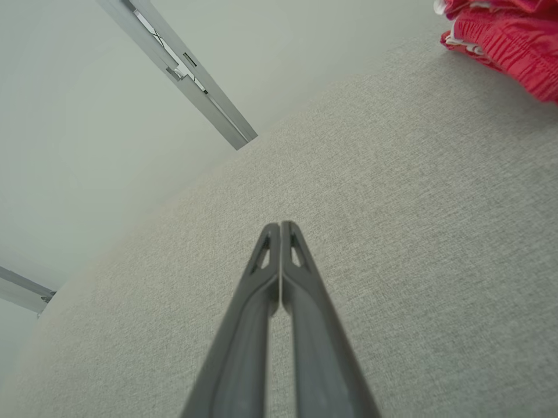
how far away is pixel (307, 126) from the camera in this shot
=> About 35.9 cm.
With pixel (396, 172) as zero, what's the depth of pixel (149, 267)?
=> About 13.8 cm.
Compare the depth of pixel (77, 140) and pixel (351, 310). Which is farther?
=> Pixel (77, 140).
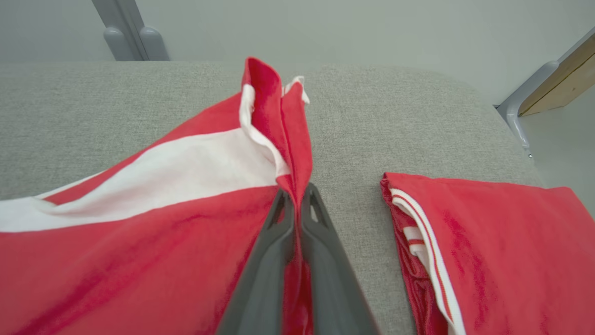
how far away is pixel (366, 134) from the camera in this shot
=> About 23.0 cm.
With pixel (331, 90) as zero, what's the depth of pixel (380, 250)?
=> About -8.7 cm.
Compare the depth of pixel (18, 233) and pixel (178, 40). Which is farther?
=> Pixel (178, 40).
